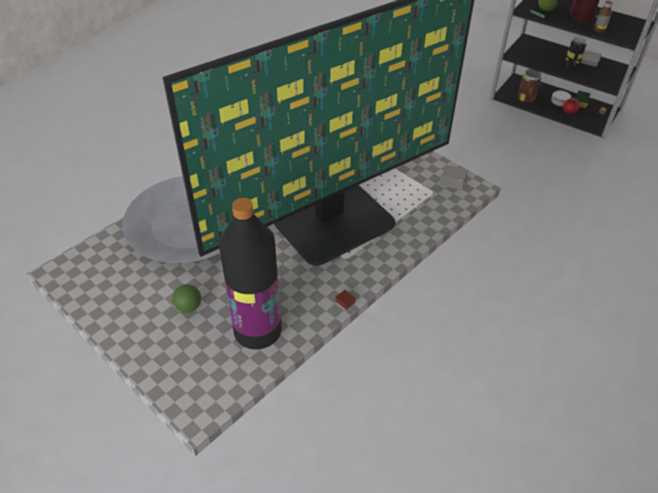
<question>how far away is the ball at pixel (187, 298) from the block at pixel (345, 299)
A) 0.29 meters
B) 0.15 meters</question>
<answer>A)</answer>
<question>Need depth of the monitor at pixel (318, 122) from the camera.
A) 0.56 meters
B) 4.72 meters
C) 1.15 meters
D) 2.33 meters</question>
<answer>C)</answer>
<question>How far is the bottle at pixel (251, 278) to the spot at (440, 143)?
A) 1.14 meters
B) 0.60 meters</question>
<answer>B)</answer>
<question>Estimate, in the real 3D scene, the distance from the spot at (395, 237) to the monitor at pixel (318, 122).
A) 0.17 meters
B) 0.32 meters</question>
<answer>B)</answer>
<question>Which lies at the greater depth: the ball at pixel (187, 298) or the bottle at pixel (251, 278)?
A) the bottle
B) the ball</question>
<answer>B)</answer>
